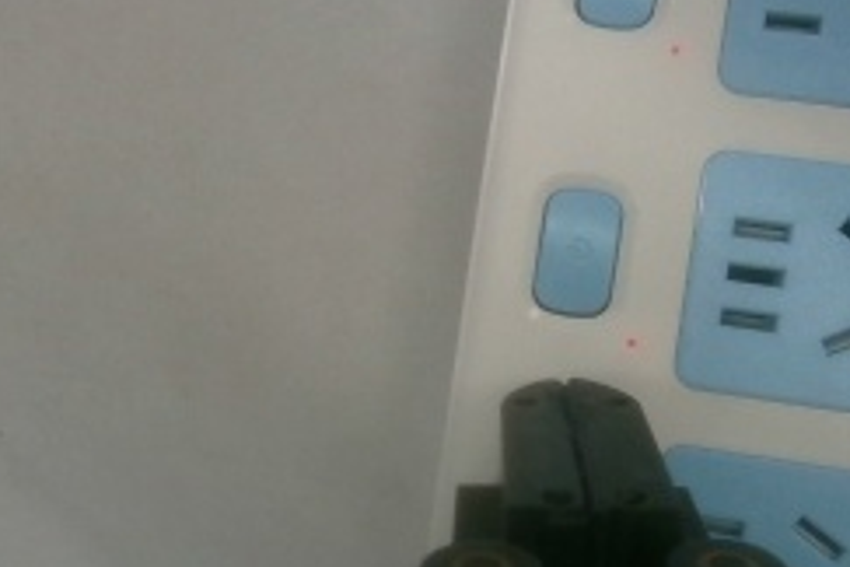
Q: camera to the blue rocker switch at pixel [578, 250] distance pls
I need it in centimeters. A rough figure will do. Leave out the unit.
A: 11
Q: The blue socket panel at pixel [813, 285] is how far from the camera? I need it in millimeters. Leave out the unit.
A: 106
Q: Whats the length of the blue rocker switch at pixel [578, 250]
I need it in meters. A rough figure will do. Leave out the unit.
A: 0.02
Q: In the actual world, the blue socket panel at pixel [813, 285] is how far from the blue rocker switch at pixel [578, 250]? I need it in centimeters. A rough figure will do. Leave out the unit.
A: 3
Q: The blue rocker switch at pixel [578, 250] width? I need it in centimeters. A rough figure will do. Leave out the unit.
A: 1
